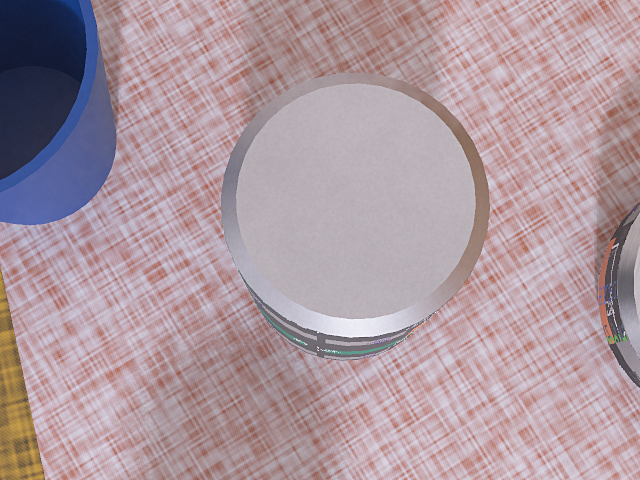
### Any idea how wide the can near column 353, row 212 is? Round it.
7 cm

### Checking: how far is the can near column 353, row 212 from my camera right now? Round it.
29 cm

